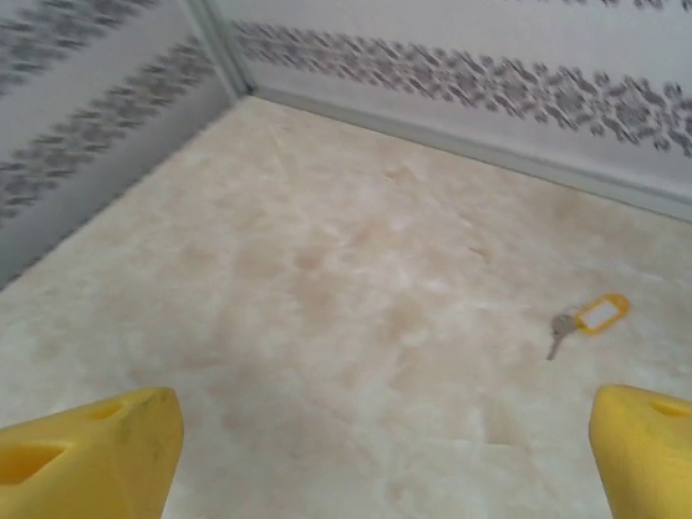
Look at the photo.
Looking down the gripper's axis, the fingertips are behind the yellow key tag at pixel (600,314) by 0.26 metres.
The forward distance from the fingertips along the gripper's axis to the silver key at pixel (564,325) is 0.26 metres.
